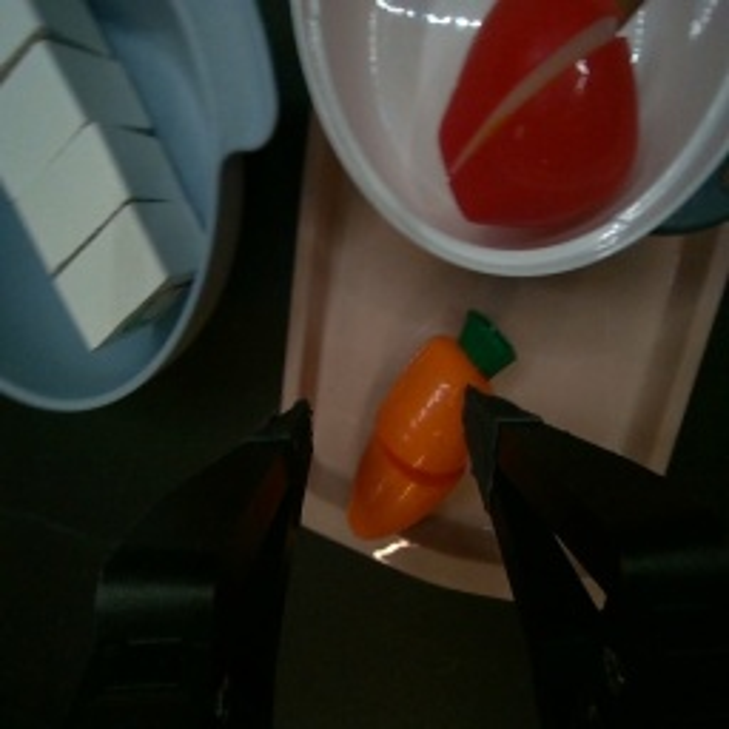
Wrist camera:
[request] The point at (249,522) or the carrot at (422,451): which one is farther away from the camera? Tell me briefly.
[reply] I think the carrot at (422,451).
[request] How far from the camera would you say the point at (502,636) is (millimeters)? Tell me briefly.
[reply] That's 208 mm.
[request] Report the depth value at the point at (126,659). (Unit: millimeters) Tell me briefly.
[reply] The depth is 69 mm.
